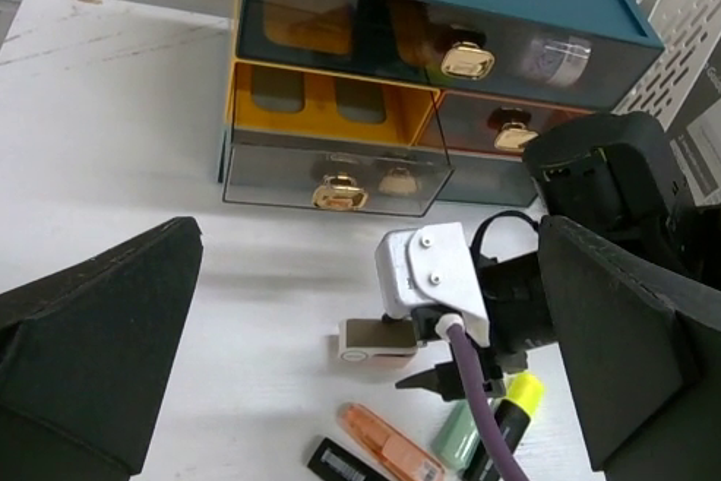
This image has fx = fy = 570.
Would the yellow cap at pixel (527, 391) appear on the right or left if this photo were shown mirrored?

left

Between the claim that the brass drawer knob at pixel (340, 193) is further left than the yellow cap at pixel (527, 391) and the claim that the yellow cap at pixel (527, 391) is further left than the brass drawer knob, which is correct, the second claim or the first claim?

the first claim

